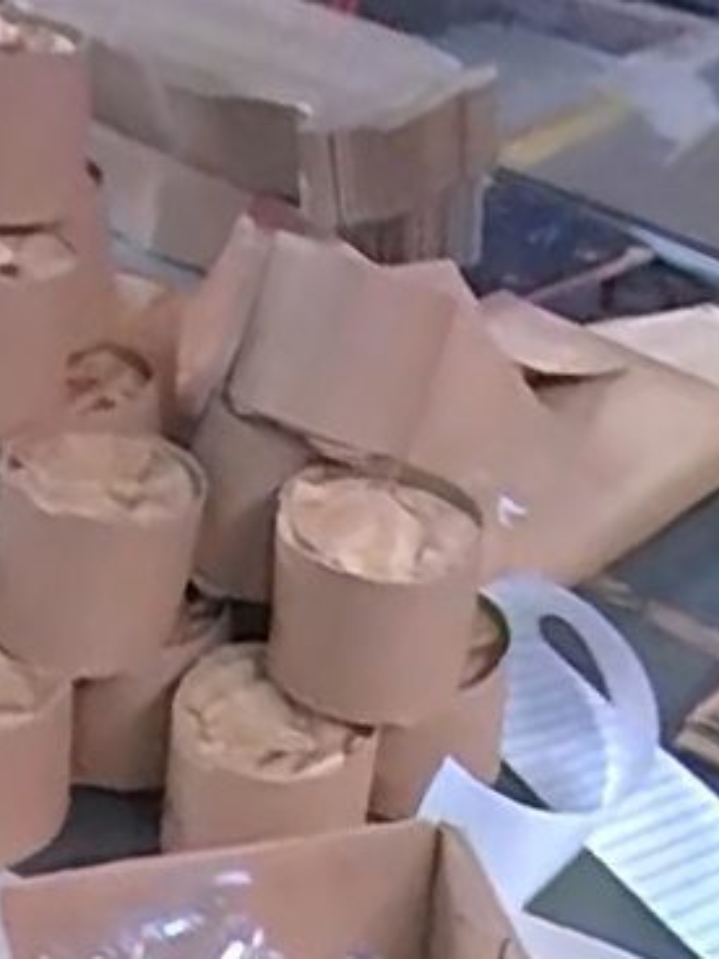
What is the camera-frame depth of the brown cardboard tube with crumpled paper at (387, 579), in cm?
74.1
